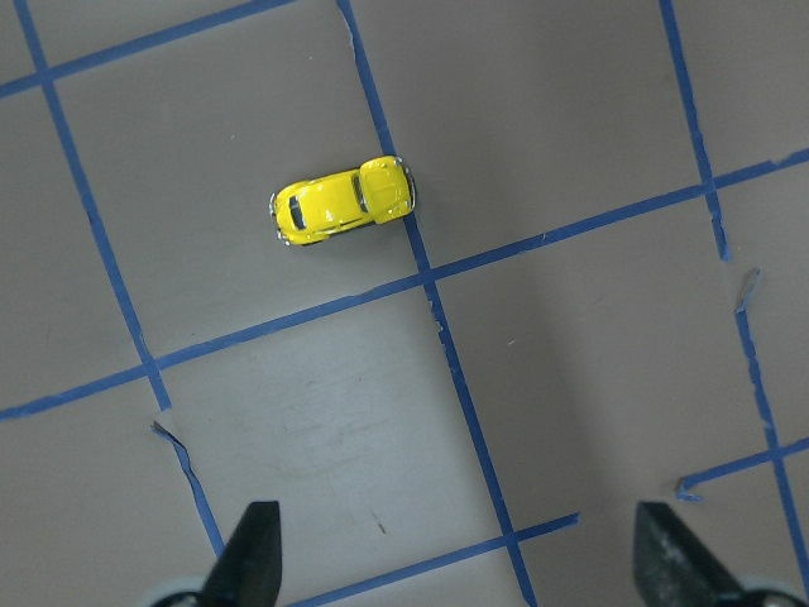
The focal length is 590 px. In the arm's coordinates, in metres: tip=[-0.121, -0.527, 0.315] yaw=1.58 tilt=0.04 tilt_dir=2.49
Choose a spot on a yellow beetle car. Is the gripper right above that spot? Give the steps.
Yellow beetle car: at (374, 192)
Going straight down, the gripper lands at: (416, 342)
Offset right in the picture ≈ -0.030 m
Offset up in the picture ≈ 0.120 m
Picture right, in the arm's axes = (cos(yaw), sin(yaw)) = (cos(1.58), sin(1.58)) = (-0.009, 1.000)
Picture up, in the arm's axes = (-sin(yaw), cos(yaw)) = (-1.000, -0.009)
Move = offset right · picture right + offset up · picture up = -0.030 · (-0.009, 1.000) + 0.120 · (-1.000, -0.009) = (-0.120, -0.031) m
Target = tip + move = (-0.121, -0.527) + (-0.120, -0.031) = (-0.241, -0.558) m
Distance to move = √((-0.120)² + (-0.031)²) = 0.124 m
Lined up (within 0.02 m)? 0.124 ≥ 0.02, so no
